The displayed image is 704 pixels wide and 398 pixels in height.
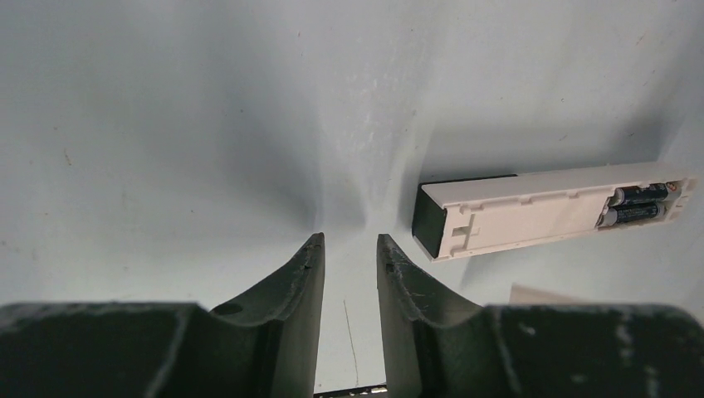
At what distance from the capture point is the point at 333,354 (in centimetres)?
20.0

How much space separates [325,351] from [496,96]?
0.156 metres

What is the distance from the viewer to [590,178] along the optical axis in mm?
173

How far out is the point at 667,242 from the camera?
25.0 cm

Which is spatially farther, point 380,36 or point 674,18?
point 674,18

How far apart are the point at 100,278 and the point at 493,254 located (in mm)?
188

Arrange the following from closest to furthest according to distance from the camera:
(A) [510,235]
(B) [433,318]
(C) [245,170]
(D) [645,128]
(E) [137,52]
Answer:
(B) [433,318] → (E) [137,52] → (C) [245,170] → (A) [510,235] → (D) [645,128]

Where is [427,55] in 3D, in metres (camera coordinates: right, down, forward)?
(0.028, -0.055, 0.135)

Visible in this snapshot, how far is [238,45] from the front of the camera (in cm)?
11.5

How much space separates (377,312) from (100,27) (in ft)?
0.550

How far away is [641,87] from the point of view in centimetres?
17.4

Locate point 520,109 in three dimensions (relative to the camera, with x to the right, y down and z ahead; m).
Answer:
(0.074, -0.040, 0.159)

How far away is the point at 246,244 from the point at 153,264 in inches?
1.43

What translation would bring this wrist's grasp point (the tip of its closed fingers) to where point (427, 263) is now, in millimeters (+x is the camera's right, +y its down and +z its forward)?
(40, 15, 39)

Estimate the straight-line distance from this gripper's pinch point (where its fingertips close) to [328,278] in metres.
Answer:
0.031

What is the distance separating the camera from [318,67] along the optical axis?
0.125 meters

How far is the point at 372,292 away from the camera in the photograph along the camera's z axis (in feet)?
0.609

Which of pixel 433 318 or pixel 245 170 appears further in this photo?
pixel 245 170

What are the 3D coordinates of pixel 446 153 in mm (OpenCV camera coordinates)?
(41, -20, 159)

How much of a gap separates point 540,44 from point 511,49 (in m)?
0.014

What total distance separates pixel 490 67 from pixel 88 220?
6.44 inches

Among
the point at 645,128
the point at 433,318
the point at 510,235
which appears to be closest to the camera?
the point at 433,318

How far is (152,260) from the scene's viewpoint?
14.1cm

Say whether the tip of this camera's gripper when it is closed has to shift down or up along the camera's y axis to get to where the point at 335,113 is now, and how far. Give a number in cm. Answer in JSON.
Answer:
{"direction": "up", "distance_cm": 5.2}

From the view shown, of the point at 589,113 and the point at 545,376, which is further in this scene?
the point at 589,113

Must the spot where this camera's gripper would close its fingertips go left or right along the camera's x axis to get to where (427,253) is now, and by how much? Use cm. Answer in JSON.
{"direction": "right", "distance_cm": 3.4}

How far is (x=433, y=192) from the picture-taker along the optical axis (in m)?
0.152
